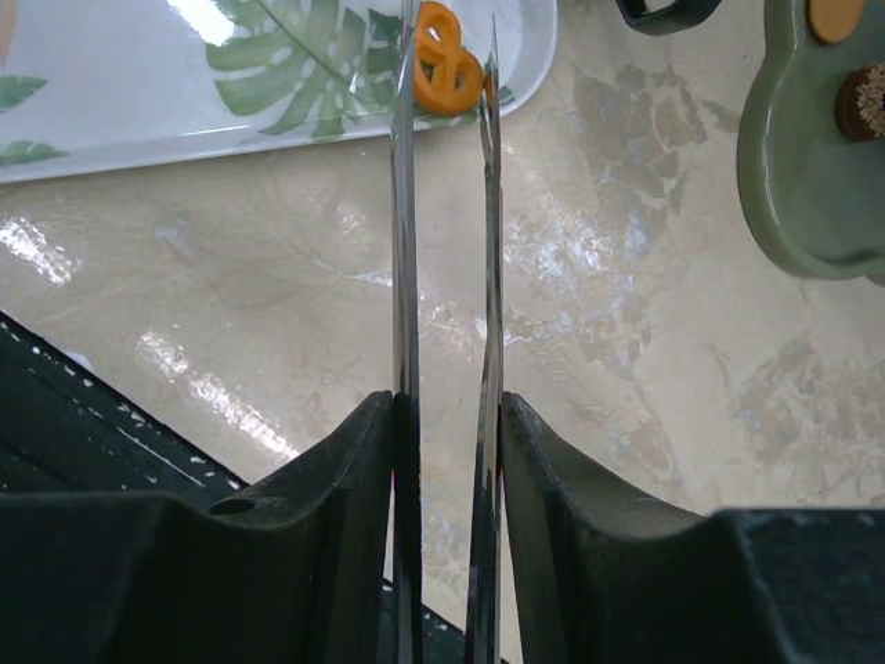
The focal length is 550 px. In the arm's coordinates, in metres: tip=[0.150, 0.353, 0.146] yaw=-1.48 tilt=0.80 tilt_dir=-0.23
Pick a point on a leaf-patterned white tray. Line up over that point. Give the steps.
Leaf-patterned white tray: at (115, 83)
Where the gripper would land: (368, 344)
Gap right in the image ≈ -0.102 m
Gap up in the image ≈ 0.112 m
Image right, in the arm's axes = (cos(yaw), sin(yaw)) = (cos(-1.48), sin(-1.48)) = (0.091, -0.996)
Image up, in the arm's axes = (-sin(yaw), cos(yaw)) = (0.996, 0.091)
Move = gap right * image right + gap up * image up = -0.102 * (0.091, -0.996) + 0.112 * (0.996, 0.091) = (0.102, 0.112) m
Goal = tip + move = (0.150, 0.353) + (0.102, 0.112) = (0.252, 0.465) m
Distance to move = sqrt(0.102^2 + 0.112^2) = 0.151 m
Already lined up (within 0.02 m)? 0.151 >= 0.02, so no
